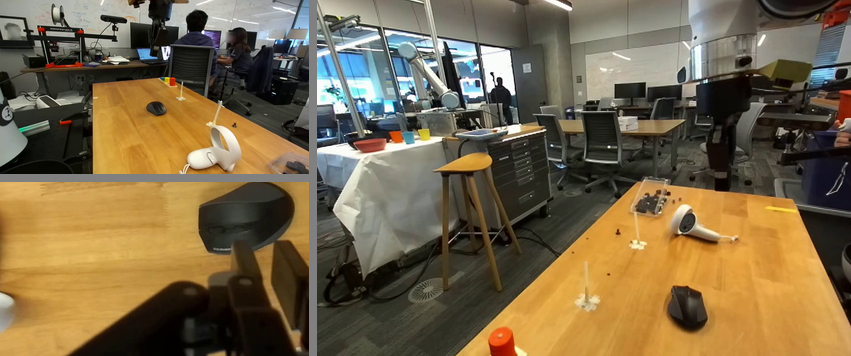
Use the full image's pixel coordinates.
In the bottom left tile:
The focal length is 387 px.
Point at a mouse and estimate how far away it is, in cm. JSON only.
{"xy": [240, 217], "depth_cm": 39.2}
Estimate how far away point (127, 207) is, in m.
0.424
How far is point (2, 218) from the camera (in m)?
0.425
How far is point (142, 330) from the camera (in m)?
0.101
